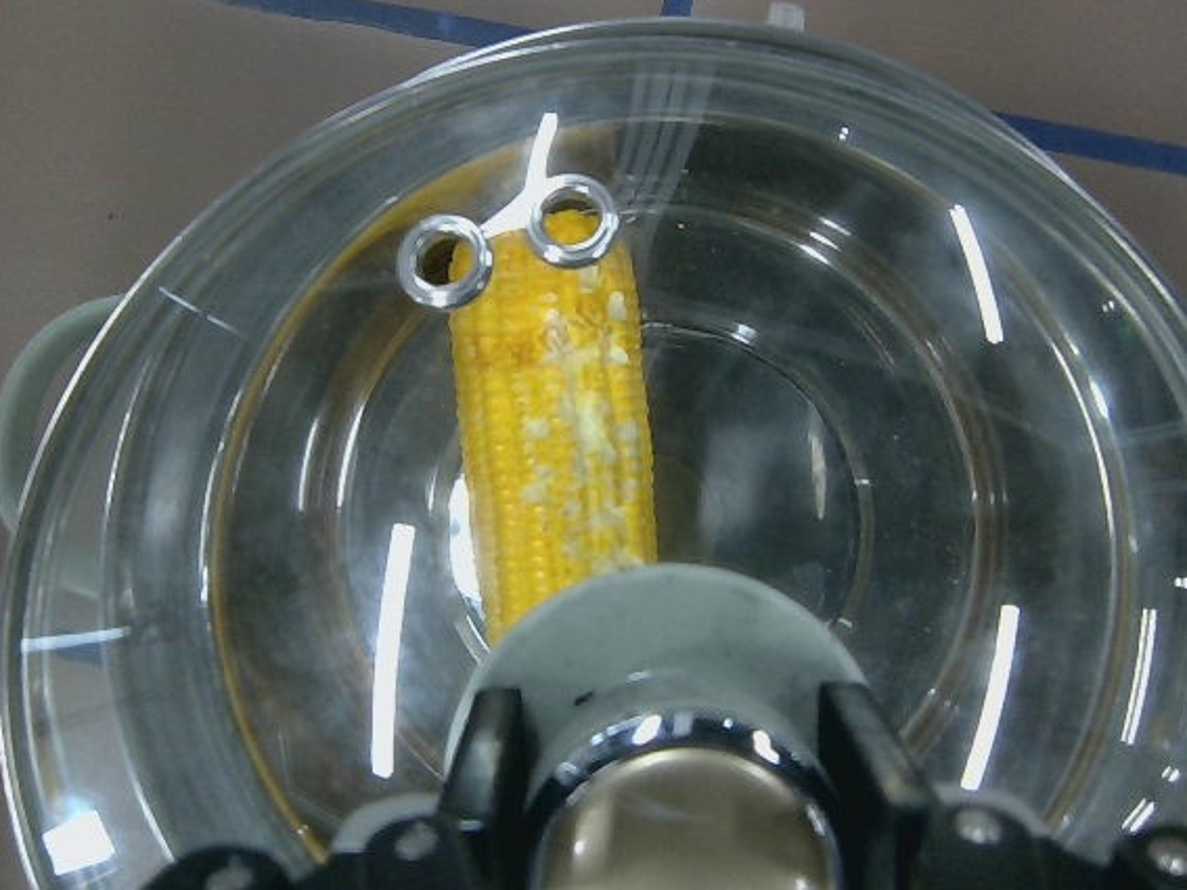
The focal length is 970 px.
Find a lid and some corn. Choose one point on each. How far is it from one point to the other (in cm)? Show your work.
Lid: pixel (928, 409), depth ≈ 26.2 cm
Corn: pixel (553, 451), depth ≈ 24.2 cm
Difference in the image plane ≈ 10.0 cm
Depth difference = 26.2 - 24.2 = 2.0 cm
Distance = √(difference in the image plane² + depth difference²) = √(10.0² + 2.0²) = 10.2 cm
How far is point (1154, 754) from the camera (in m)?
0.206
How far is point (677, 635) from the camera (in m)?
0.150
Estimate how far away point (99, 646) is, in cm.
19.7
